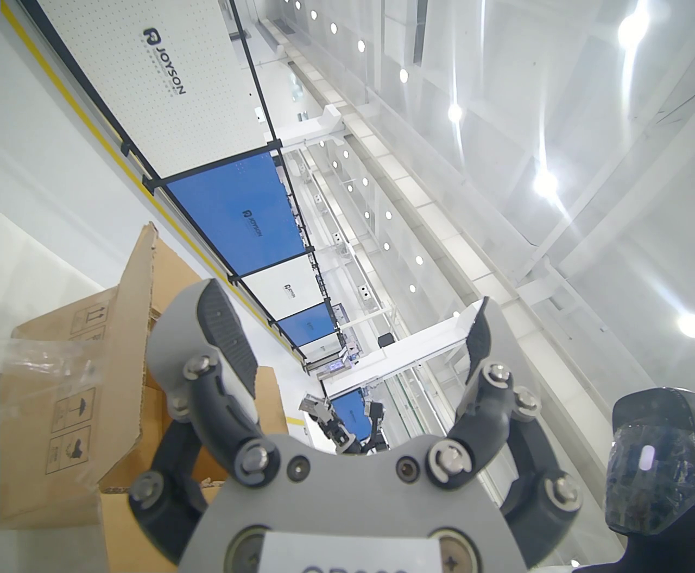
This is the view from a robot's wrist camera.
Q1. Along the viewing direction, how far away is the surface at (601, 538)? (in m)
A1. Approx. 4.0 m.

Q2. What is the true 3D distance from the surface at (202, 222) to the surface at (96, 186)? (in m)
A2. Approx. 1.1 m.

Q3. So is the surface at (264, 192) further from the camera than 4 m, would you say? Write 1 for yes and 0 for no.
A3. 0

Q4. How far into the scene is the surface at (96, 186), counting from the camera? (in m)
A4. Approx. 1.5 m.

